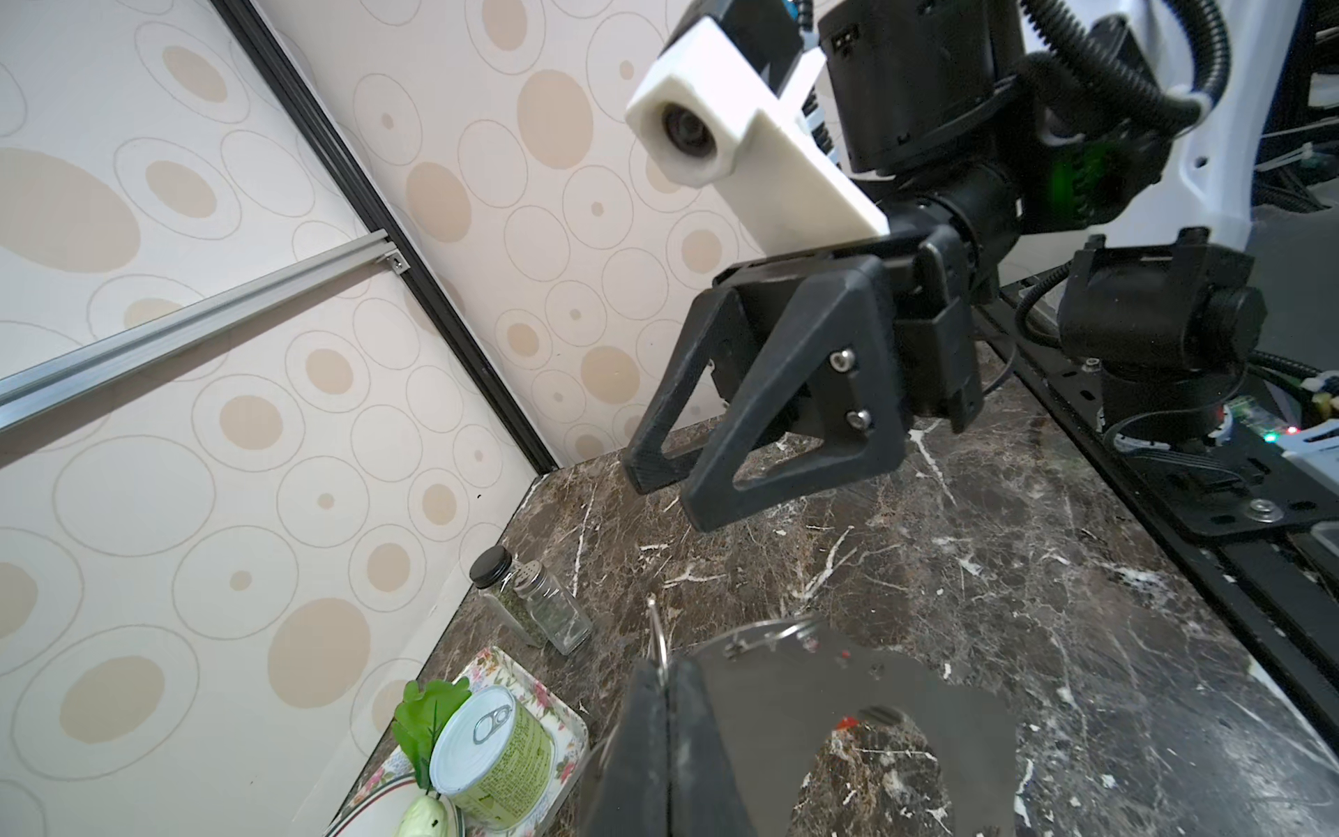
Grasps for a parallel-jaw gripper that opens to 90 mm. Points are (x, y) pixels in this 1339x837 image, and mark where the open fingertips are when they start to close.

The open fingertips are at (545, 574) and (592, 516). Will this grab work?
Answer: No

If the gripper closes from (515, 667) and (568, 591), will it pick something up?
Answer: No

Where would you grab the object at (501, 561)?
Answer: [[488, 621], [538, 551]]

